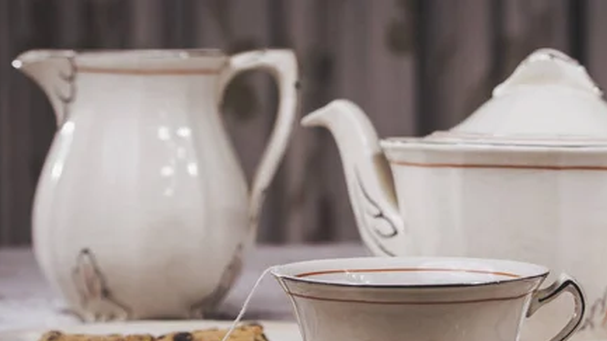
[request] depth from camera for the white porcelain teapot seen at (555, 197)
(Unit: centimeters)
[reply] 97.5 centimetres
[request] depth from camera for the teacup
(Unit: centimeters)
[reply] 79.8 centimetres
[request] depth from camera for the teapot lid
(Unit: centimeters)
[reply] 102.1 centimetres
